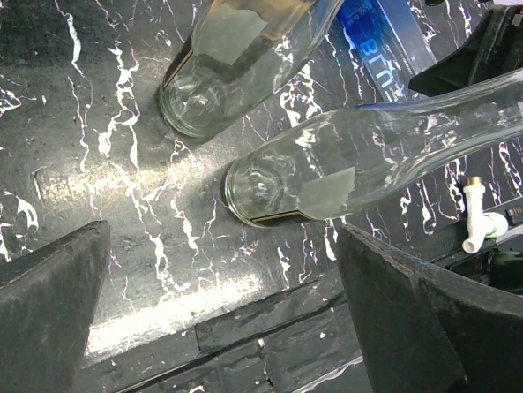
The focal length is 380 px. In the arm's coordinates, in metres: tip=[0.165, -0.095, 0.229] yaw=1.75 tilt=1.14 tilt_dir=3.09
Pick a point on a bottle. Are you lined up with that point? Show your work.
Bottle: at (261, 26)
Where the gripper would land, going straight down: (117, 250)
Gap right in the picture ≈ 0.050 m
Gap up in the picture ≈ 0.133 m
Picture right, in the arm's axes = (cos(yaw), sin(yaw)) = (cos(1.75), sin(1.75)) = (-0.178, 0.984)
Picture up, in the arm's axes = (-sin(yaw), cos(yaw)) = (-0.984, -0.178)
Move = gap right · picture right + gap up · picture up = 0.050 · (-0.178, 0.984) + 0.133 · (-0.984, -0.178) = (-0.140, 0.026) m
Goal = tip + move = (0.165, -0.095) + (-0.140, 0.026) = (0.025, -0.069) m
Length of the move = √((-0.140)² + 0.026²) = 0.142 m
Lined up (within 0.02 m)? 0.142 ≥ 0.02, so no
